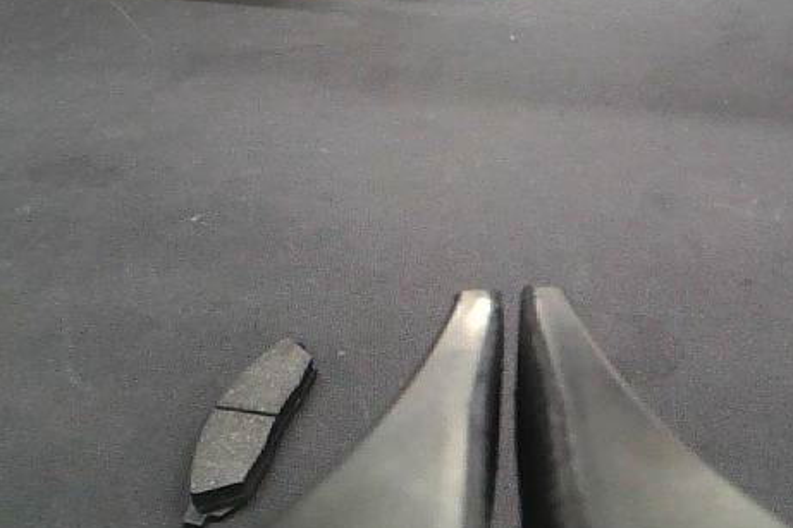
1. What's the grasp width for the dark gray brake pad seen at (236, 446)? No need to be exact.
around 0.04 m
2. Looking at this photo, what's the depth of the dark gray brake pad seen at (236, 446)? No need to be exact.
around 0.40 m
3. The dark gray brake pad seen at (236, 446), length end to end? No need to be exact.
around 0.11 m
